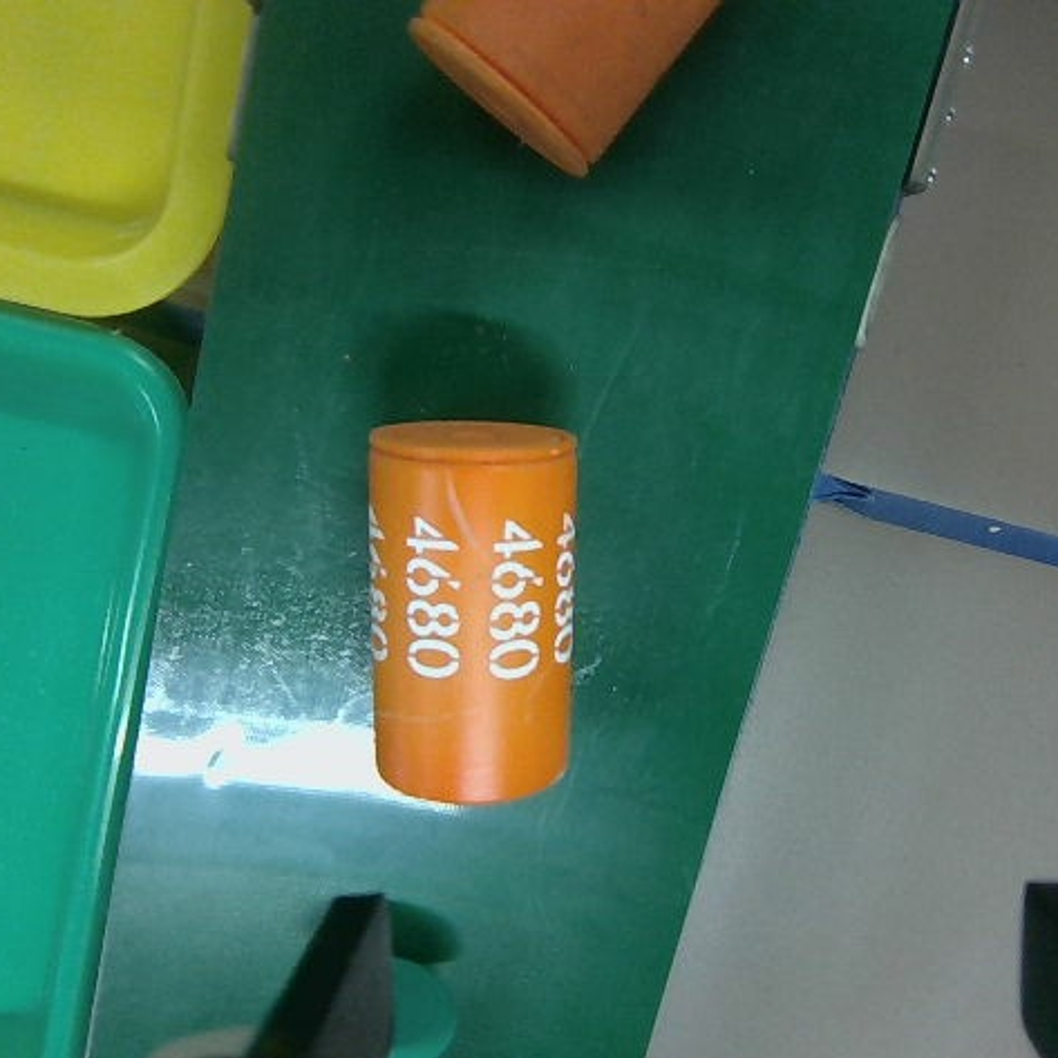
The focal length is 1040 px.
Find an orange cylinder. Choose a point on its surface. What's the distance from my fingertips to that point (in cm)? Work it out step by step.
Where the fingertips would meet: pixel (698, 911), depth ~ 16.0 cm
Orange cylinder: pixel (470, 497), depth ~ 19.7 cm
Ahead = object depth - fingertip depth = 19.7 - 16.0 = 3.7 cm
Right of the fingertips ~ -4.0 cm
Down from the fingertips ~ -6.5 cm
Distance = sqrt(ahead**2 + right**2 + down**2) = sqrt(3.7**2 + (-4.0)**2 + (-6.5)**2) = 8.5 cm
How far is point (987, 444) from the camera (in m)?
0.337
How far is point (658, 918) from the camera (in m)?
0.277
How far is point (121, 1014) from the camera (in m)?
0.270
